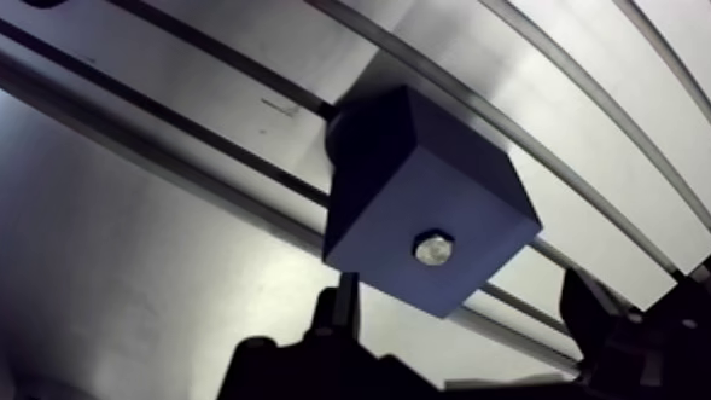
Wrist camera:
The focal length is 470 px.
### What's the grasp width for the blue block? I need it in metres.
0.109m

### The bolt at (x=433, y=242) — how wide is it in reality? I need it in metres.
0.018m

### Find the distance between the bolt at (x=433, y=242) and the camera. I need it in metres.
0.206m

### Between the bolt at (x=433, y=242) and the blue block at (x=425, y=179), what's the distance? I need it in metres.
0.032m

